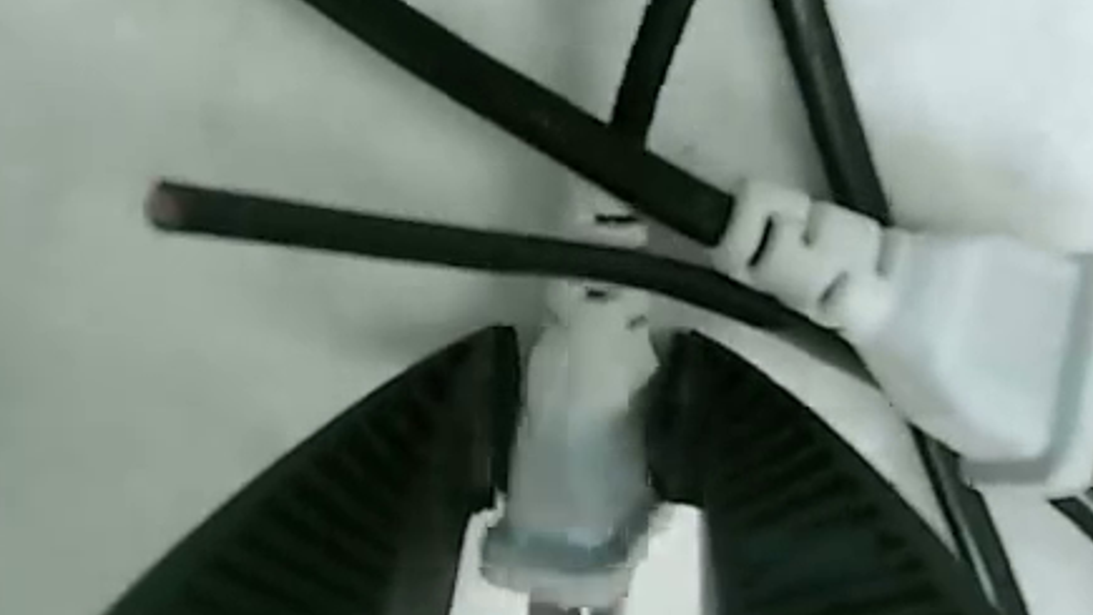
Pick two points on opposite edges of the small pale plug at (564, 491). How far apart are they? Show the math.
Actual size ≈ 1.5 cm
Opposite edges: (509, 478), (655, 514)
Size in the image = √((655 − 509)² + (514 − 478)²) = 150 px
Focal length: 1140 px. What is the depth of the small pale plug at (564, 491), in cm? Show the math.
Depth = focal length × actual size ÷ size in the image = 1140 × 1.5 ÷ 150 = 11.4 cm
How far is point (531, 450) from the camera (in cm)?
11.5
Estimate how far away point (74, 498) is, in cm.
13.8
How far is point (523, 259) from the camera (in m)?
0.110
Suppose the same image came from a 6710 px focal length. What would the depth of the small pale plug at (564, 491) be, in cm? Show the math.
Depth = focal length × actual size ÷ size in the image = 6710 × 1.5 ÷ 150 = 67.1 cm
